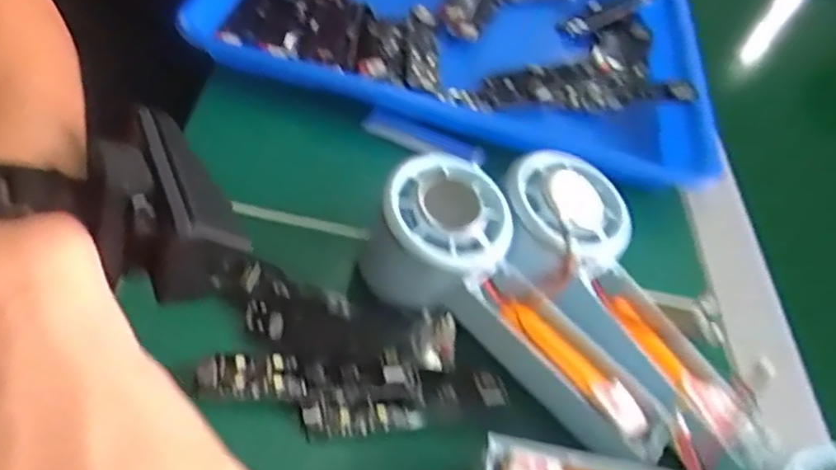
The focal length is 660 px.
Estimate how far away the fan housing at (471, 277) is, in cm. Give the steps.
Edges: (375, 226), (669, 437)
Physical size ≈ 16.2 cm
Apparent size = √((669 - 375)² + (437 - 226)²) = 362 px
Depth = focal length × physical size / apparent size = 660 × 16.2 / 362 = 29.5 cm
